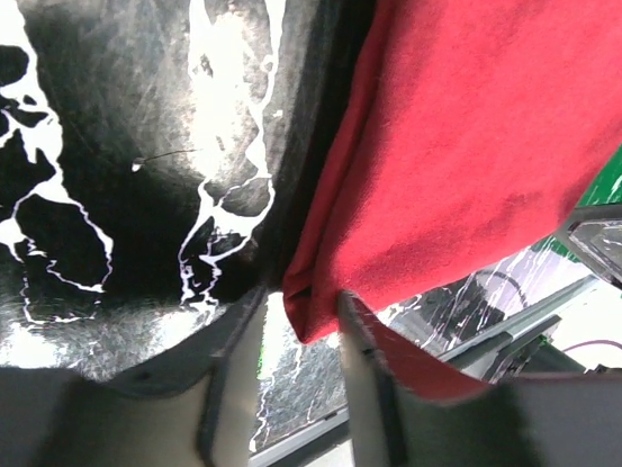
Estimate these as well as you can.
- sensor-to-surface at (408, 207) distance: 0.16 m.
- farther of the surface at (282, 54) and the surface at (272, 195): The surface at (272, 195).
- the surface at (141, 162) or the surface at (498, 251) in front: The surface at (141, 162).
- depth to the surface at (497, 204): 0.22 m.
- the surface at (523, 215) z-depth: 0.25 m.
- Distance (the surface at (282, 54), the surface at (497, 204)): 0.15 m.
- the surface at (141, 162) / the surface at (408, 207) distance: 0.10 m.
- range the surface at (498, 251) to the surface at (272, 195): 0.17 m.
